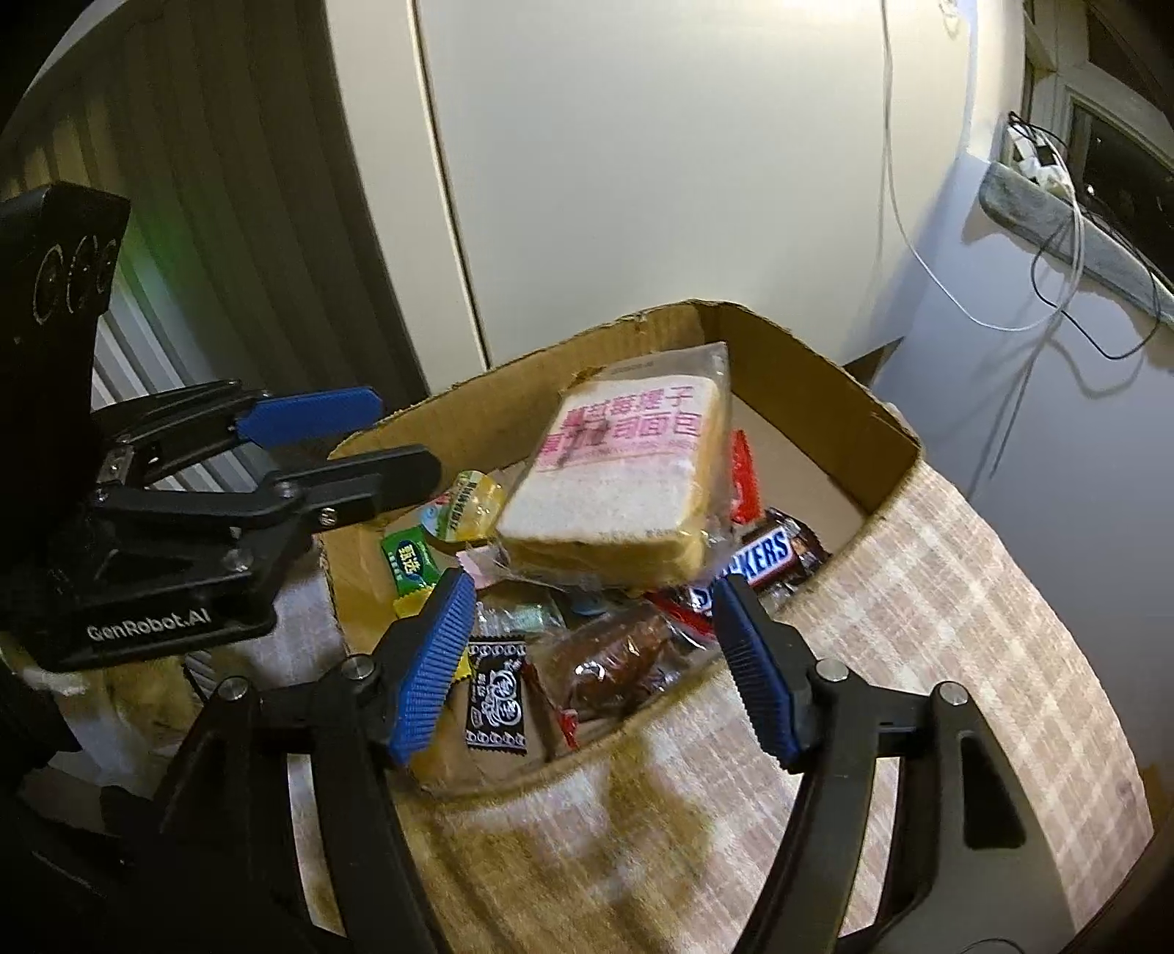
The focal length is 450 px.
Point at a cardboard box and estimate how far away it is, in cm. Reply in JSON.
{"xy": [829, 448], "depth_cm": 23.4}
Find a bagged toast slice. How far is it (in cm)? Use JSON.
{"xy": [621, 498], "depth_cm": 16.4}
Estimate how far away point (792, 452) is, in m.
0.254
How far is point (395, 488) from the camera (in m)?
0.125
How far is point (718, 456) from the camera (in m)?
0.175
